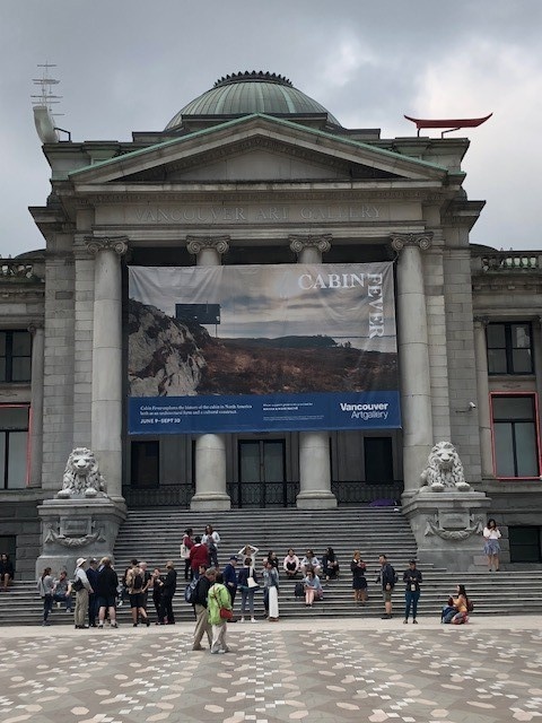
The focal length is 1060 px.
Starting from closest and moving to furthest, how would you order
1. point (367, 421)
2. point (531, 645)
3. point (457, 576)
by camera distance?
point (531, 645)
point (457, 576)
point (367, 421)

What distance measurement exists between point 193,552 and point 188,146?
1826cm

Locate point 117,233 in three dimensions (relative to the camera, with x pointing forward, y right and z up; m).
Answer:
(42.28, -6.11, 5.12)

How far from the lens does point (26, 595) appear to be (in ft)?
109

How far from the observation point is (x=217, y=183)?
138 feet

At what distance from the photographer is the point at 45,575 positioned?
102 feet

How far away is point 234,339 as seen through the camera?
1649 inches

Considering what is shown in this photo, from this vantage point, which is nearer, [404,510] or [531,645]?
[531,645]

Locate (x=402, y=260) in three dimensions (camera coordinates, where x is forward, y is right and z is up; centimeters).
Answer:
(4281, 532, 409)

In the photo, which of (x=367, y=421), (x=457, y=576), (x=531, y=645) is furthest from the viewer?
(x=367, y=421)

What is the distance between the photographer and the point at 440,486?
37938 mm

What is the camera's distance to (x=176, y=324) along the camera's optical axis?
42031 mm

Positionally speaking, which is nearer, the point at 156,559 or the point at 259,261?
the point at 156,559

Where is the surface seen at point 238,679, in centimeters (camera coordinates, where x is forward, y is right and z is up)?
(1798, -55, -540)

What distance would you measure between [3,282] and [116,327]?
25.4 feet

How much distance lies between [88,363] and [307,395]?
28.6 feet

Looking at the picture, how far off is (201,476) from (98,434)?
426 centimetres

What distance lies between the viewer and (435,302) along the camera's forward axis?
43.0m

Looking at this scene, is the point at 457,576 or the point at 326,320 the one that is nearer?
the point at 457,576

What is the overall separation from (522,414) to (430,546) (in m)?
12.4

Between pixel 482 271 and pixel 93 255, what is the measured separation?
17.3m

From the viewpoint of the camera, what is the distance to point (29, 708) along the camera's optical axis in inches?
618

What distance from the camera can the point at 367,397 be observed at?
41406mm
